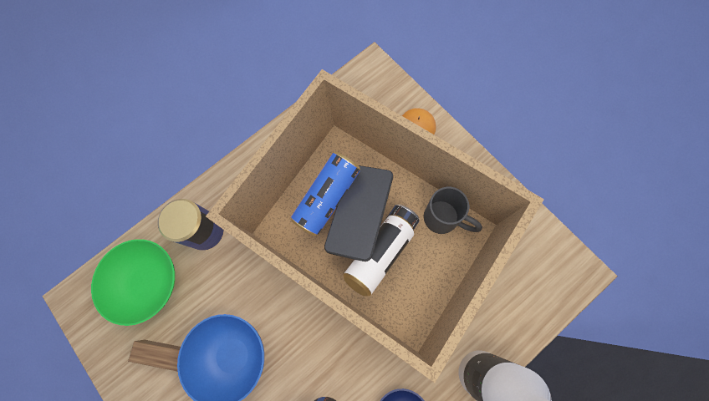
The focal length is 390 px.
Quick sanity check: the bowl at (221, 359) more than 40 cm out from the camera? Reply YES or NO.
YES
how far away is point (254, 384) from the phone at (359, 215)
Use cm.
roughly 31.9 cm
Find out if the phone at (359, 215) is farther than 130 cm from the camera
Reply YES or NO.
NO
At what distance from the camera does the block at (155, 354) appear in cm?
roughly 66.5 cm
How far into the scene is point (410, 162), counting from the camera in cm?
roughly 71.8 cm
